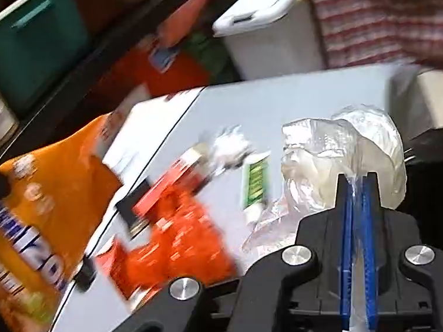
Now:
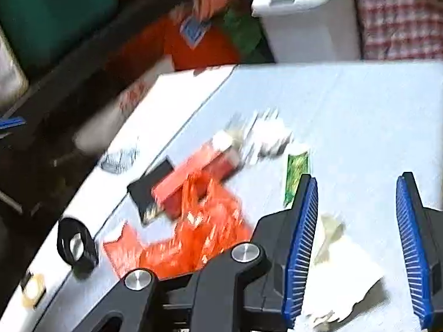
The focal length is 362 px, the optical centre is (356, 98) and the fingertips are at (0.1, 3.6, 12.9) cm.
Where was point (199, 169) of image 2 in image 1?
[172, 184]
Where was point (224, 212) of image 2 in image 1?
[192, 218]
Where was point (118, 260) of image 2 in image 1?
[109, 270]
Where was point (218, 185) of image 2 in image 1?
[189, 196]
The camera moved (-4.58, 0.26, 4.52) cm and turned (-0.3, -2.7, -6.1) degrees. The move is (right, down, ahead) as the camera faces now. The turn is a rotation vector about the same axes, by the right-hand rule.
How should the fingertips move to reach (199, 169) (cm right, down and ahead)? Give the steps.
In image 1: (172, 184)
Lens distortion: too large to triangulate
Estimated depth ≈ 33.7 cm
Right of the camera ≈ -15.9 cm
Down from the camera ≈ 7.3 cm
Offset = (right, down, depth) − fingertips = (-15.9, 7.3, 33.7) − (0.1, 3.6, 12.9) = (-16.0, 3.7, 20.8) cm
Is that point where the fingertips would close? no
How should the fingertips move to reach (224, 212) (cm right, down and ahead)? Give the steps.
In image 1: (192, 218)
Lens distortion: too large to triangulate
Estimated depth ≈ 27.3 cm
Right of the camera ≈ -10.8 cm
Down from the camera ≈ 9.4 cm
Offset = (right, down, depth) − fingertips = (-10.8, 9.4, 27.3) − (0.1, 3.6, 12.9) = (-10.9, 5.8, 14.4) cm
Is that point where the fingertips would close? no
